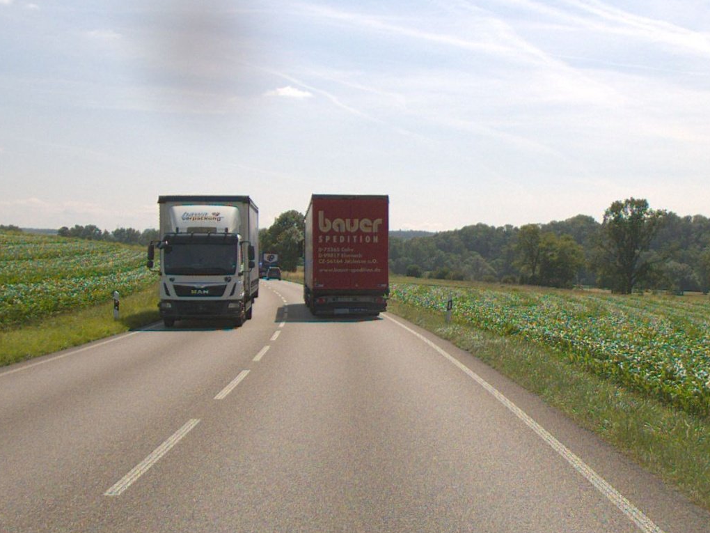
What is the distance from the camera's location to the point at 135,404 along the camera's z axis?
524 inches

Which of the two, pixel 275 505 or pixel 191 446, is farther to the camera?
pixel 191 446

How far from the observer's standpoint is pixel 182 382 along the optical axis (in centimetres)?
1597

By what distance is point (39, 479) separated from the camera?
28.1 ft

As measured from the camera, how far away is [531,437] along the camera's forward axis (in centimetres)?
1055

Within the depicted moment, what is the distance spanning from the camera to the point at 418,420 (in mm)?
11765

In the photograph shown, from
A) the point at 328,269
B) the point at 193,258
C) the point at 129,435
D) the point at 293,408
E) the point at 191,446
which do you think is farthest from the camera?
the point at 328,269

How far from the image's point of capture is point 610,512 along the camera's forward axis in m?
7.21

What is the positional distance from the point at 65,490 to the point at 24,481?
0.51 meters

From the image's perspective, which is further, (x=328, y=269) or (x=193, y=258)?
(x=328, y=269)

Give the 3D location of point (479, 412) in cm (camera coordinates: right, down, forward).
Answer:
(139, 155, 1255)

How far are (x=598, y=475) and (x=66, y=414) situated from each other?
6.20 m

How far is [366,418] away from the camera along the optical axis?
12.0 m

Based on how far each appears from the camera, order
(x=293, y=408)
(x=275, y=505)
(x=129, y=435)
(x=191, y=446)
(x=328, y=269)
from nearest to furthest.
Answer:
(x=275, y=505) < (x=191, y=446) < (x=129, y=435) < (x=293, y=408) < (x=328, y=269)

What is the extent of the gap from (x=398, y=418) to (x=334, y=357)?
8.57 meters

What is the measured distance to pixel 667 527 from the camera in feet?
22.5

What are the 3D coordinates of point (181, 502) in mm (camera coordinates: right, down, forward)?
(-1169, 1515, 7629)

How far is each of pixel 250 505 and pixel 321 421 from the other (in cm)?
410

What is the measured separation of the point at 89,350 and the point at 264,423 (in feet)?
38.4

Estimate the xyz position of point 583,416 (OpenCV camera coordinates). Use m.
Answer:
(2.47, 1.54, 12.00)

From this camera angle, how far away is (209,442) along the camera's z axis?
10278 mm

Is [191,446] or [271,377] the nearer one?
[191,446]

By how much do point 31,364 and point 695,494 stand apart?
13268 millimetres
